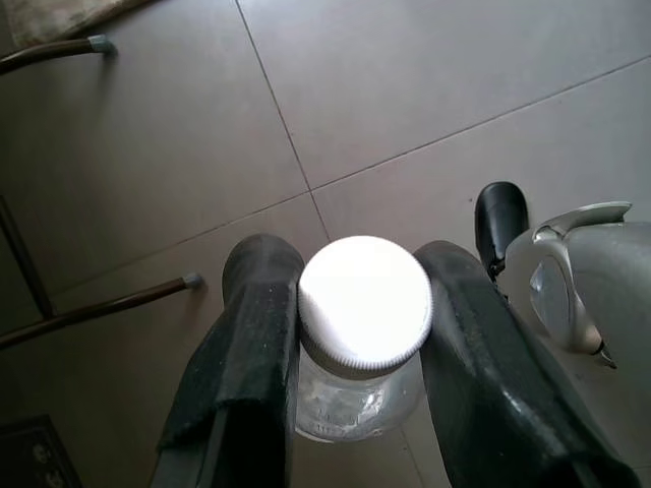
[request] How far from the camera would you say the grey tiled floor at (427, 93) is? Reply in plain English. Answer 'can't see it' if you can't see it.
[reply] In this image, the depth of the grey tiled floor at (427, 93) is roughly 61.1 cm.
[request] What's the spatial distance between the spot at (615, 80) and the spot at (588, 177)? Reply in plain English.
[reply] The straight-line distance between the spot at (615, 80) and the spot at (588, 177) is 13.4 cm.
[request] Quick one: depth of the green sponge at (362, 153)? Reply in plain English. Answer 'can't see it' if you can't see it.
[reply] can't see it
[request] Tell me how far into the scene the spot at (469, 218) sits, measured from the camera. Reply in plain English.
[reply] The spot at (469, 218) has a depth from the camera of 63.2 cm.
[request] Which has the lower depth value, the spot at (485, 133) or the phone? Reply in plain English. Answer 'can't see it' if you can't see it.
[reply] can't see it
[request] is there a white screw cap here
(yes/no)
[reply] Yes
